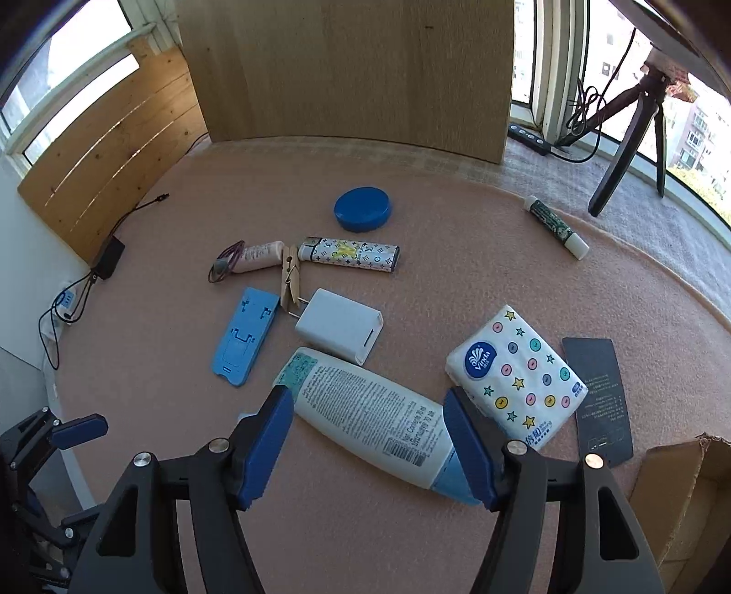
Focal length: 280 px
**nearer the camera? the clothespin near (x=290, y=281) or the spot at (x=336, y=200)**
the clothespin near (x=290, y=281)

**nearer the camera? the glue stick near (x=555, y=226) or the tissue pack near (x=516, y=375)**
the tissue pack

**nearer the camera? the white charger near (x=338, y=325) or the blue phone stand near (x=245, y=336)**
the white charger

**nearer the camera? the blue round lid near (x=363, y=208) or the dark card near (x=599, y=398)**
the dark card

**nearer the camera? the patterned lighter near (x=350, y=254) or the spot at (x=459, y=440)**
the spot at (x=459, y=440)

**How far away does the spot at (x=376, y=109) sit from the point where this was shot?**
~27.0 centimeters

